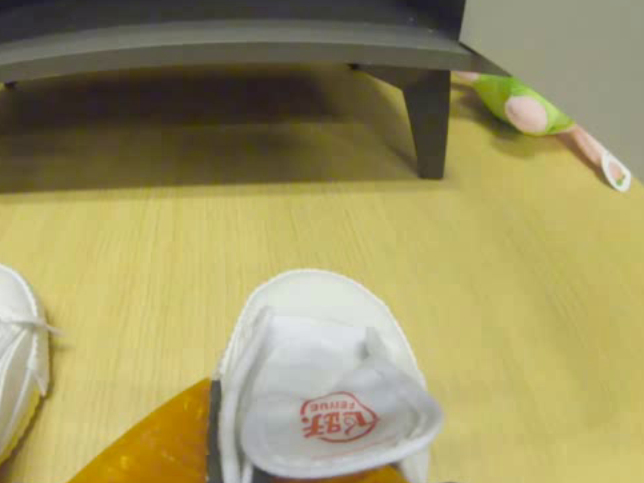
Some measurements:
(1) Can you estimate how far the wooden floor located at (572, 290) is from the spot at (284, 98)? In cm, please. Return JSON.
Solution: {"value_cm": 33.7}
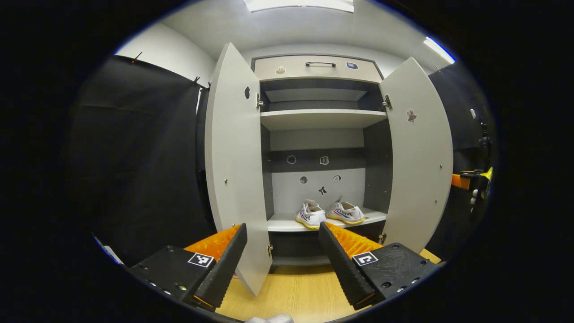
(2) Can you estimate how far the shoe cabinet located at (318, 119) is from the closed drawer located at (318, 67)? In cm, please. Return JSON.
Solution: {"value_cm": 22.9}
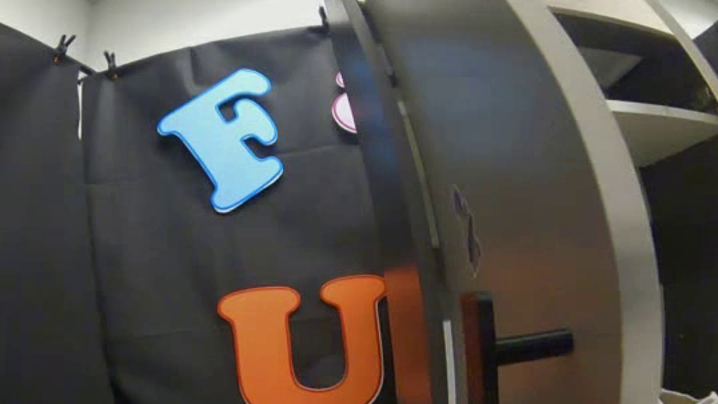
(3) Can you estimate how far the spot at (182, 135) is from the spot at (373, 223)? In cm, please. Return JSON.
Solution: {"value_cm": 47.9}
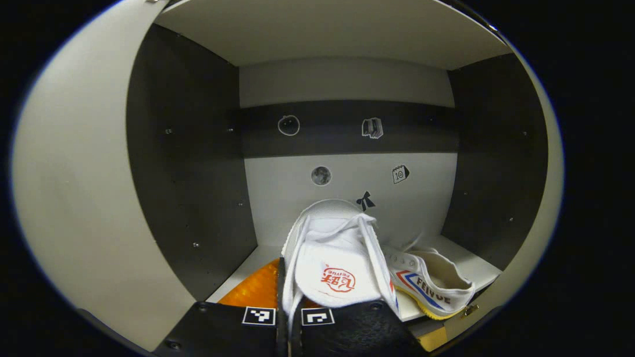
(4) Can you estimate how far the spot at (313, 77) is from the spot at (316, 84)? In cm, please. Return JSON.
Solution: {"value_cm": 1.3}
